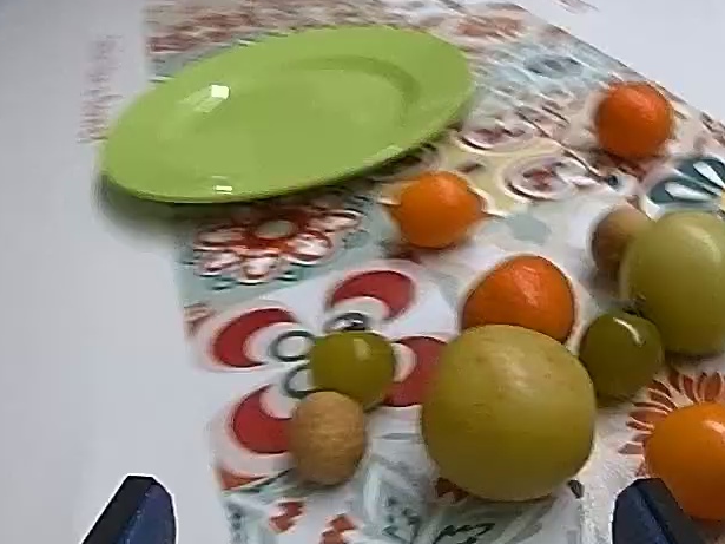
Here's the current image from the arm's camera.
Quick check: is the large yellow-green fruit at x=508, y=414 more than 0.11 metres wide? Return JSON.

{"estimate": false}

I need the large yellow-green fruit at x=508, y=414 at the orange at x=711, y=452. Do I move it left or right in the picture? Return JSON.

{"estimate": "right"}

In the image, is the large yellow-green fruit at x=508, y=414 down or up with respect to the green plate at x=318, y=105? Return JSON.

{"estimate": "down"}

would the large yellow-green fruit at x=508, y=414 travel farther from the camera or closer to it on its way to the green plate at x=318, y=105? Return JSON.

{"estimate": "farther"}

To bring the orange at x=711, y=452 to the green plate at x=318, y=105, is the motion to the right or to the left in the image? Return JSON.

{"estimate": "left"}

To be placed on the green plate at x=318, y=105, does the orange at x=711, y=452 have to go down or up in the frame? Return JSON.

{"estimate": "up"}

